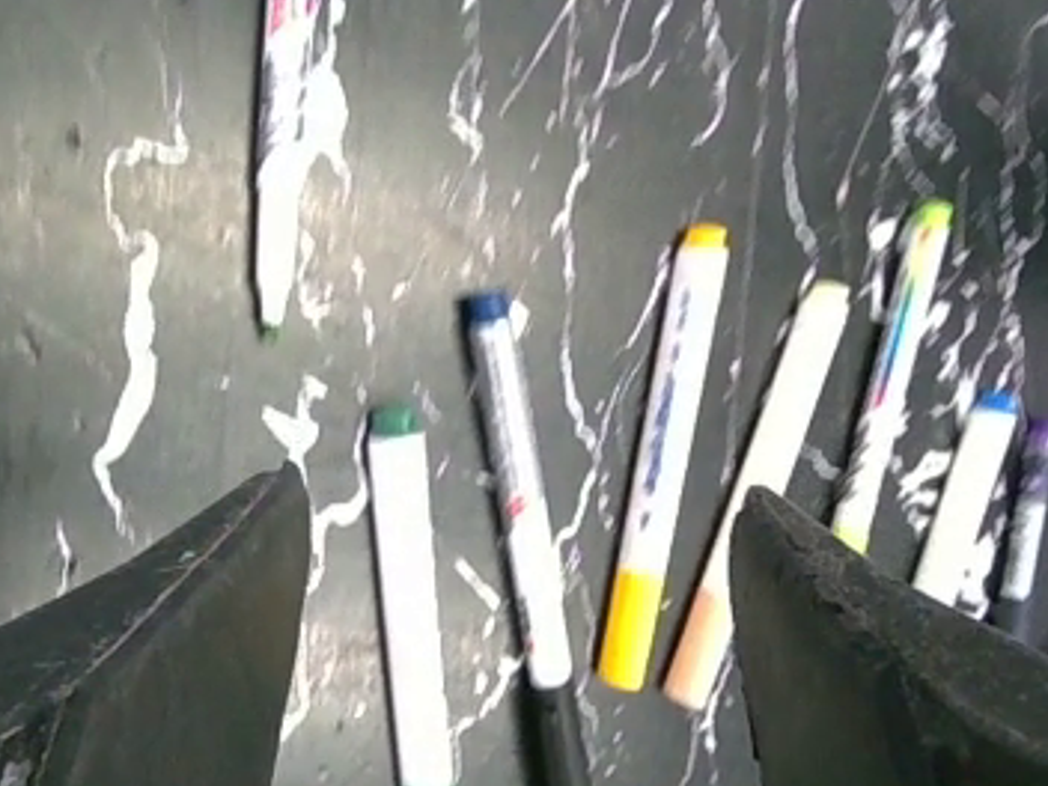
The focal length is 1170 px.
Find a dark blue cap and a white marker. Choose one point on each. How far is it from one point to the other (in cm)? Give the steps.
Dark blue cap: pixel (483, 305), depth ≈ 28.1 cm
White marker: pixel (808, 349), depth ≈ 32.7 cm
Gap in the image plane ≈ 9.0 cm
Depth gap = 32.7 - 28.1 = 4.6 cm
Straight-line distance = √(gap in the image plane² + depth gap²) = √(9.0² + 4.6²) = 10.1 cm
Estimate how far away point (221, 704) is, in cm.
10.8
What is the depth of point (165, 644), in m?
0.091
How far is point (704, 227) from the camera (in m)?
0.312
